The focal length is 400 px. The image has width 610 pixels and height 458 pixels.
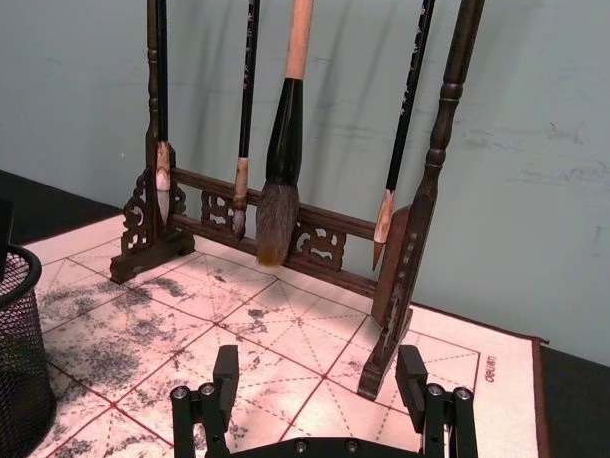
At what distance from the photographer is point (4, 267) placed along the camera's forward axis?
219mm

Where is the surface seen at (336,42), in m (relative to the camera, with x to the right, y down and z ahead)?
(0.030, -0.176, 0.372)

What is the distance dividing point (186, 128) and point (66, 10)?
230 millimetres

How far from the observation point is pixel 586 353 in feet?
1.154

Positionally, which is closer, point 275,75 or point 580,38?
point 580,38

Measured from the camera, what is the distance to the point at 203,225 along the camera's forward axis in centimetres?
36.8

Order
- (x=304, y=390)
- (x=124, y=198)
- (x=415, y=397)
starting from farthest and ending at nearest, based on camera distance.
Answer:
(x=124, y=198), (x=304, y=390), (x=415, y=397)

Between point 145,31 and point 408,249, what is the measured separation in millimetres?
408

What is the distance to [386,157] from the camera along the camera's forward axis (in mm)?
383

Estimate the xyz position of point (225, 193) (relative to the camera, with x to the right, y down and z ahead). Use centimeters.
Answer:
(-6.9, -3.1, 34.1)

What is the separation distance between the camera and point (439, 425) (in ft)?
0.439

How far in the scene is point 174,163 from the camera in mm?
366

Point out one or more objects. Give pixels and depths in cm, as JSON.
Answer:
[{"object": "pen holder", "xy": [7, 374], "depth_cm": 18.6}]

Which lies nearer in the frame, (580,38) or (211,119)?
(580,38)

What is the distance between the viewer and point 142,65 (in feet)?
1.565

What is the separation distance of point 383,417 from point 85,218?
433mm

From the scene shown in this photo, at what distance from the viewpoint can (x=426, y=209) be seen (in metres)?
0.264

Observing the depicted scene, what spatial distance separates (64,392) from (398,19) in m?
0.384
